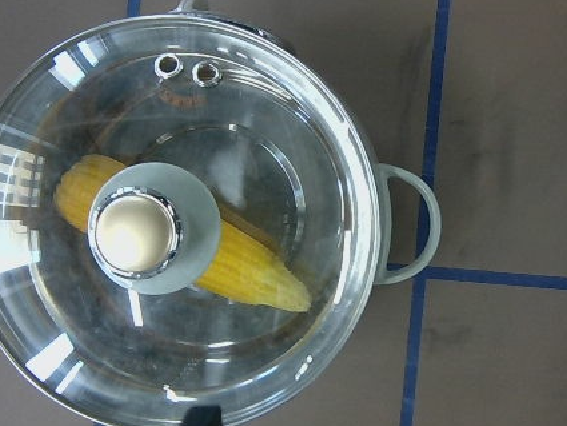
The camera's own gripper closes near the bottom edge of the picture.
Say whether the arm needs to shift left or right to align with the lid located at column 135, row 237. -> left
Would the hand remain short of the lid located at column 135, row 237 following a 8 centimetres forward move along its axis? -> Yes.
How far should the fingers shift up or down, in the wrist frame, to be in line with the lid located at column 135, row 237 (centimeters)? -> 2.2 up
